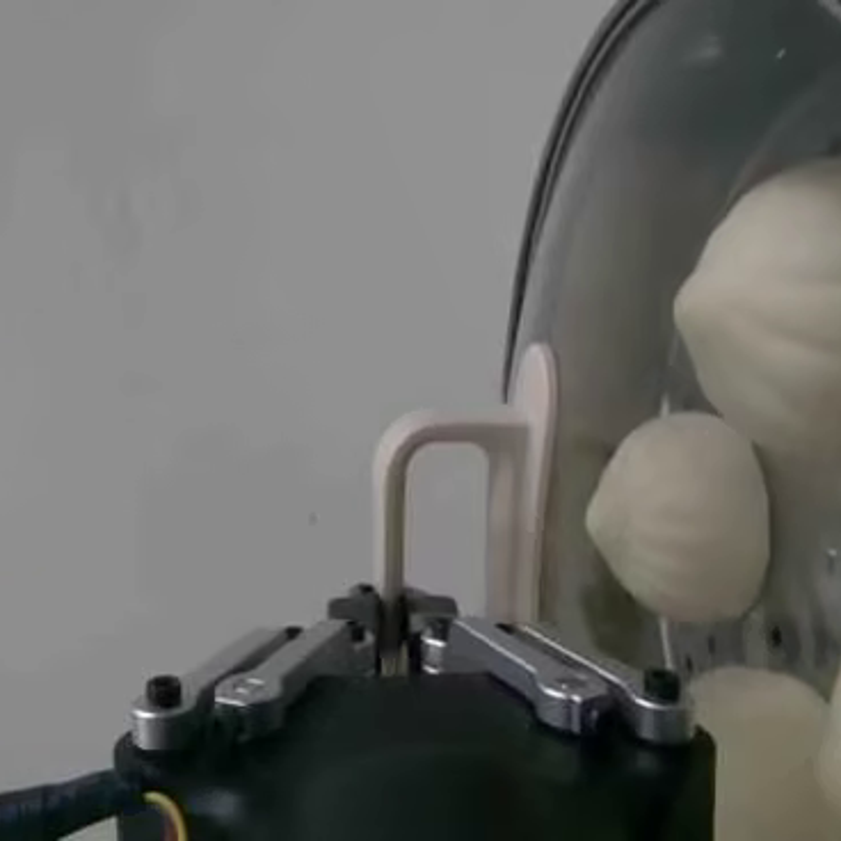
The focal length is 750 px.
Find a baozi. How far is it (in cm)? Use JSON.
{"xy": [679, 503], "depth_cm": 27.2}
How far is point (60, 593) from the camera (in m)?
0.55
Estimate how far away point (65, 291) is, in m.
0.52
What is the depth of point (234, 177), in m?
0.51
